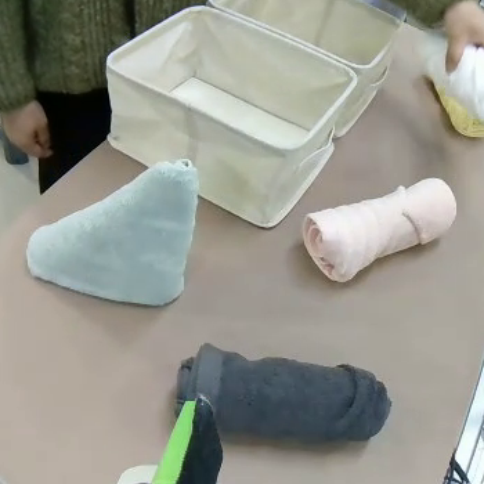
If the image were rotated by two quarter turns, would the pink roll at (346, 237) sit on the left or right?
left
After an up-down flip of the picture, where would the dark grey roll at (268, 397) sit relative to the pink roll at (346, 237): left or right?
left
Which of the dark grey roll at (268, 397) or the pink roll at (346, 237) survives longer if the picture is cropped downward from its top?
the dark grey roll
